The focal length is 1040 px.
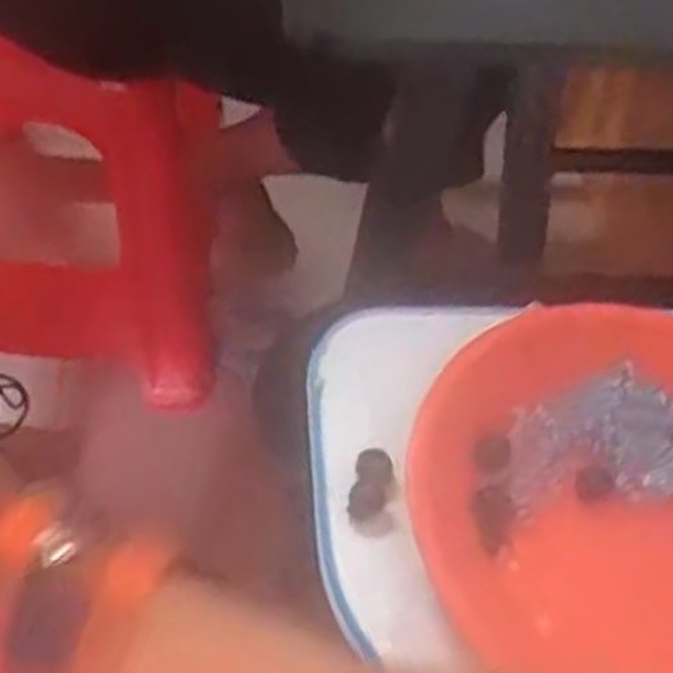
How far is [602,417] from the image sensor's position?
485 millimetres

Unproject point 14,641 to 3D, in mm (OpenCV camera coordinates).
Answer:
(-95, 89, 301)

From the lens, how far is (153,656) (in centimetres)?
29.3

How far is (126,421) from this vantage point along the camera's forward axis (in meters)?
1.159

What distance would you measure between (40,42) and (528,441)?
61.1 cm

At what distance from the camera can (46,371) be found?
3.682 ft

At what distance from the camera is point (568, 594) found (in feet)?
1.451

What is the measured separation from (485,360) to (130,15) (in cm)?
53.7

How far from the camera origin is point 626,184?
1450 millimetres

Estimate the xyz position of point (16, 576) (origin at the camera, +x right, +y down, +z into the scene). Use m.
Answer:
(-0.095, 0.072, 0.306)

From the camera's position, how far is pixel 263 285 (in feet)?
4.085

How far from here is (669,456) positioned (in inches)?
18.72

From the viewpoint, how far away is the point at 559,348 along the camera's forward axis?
1.632 ft

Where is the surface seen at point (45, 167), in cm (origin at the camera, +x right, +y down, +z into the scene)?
(-39.3, -22.7, 136.3)
